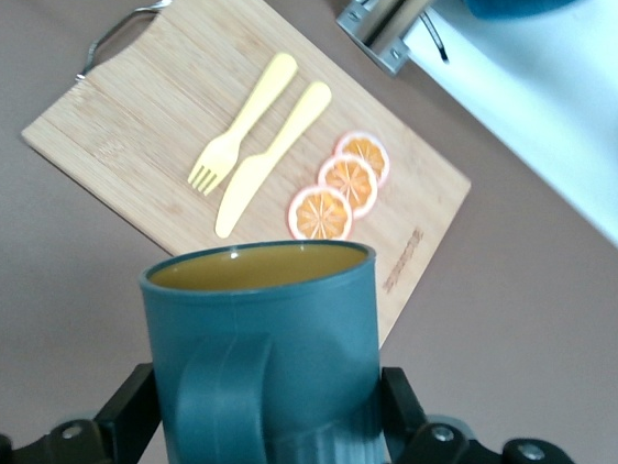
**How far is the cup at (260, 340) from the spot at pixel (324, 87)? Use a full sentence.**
The segment joining the cup at (260, 340) and the spot at pixel (324, 87) has a length of 32.9 cm.

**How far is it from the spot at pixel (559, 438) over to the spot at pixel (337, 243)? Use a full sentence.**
From the spot at pixel (559, 438) to the spot at pixel (337, 243) it is 41.6 cm.

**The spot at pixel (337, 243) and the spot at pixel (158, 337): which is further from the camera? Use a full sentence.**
When the spot at pixel (337, 243) and the spot at pixel (158, 337) are compared by camera distance, the farther is the spot at pixel (337, 243).

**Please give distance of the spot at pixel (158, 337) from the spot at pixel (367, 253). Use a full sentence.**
The direct distance between the spot at pixel (158, 337) and the spot at pixel (367, 253) works out to 7.1 cm.

